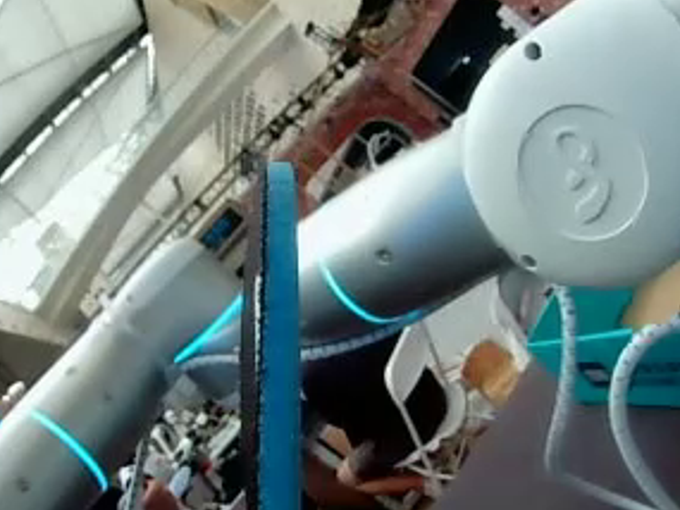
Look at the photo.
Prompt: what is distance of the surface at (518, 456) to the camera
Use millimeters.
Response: 730 millimeters

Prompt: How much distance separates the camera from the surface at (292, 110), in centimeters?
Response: 774.3 centimeters

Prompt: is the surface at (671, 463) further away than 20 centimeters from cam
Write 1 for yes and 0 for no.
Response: 1

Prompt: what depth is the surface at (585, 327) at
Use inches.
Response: 28.4 inches

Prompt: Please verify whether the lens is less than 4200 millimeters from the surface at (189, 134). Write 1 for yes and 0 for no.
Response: 0

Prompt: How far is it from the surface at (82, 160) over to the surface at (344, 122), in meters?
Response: 4.316 meters

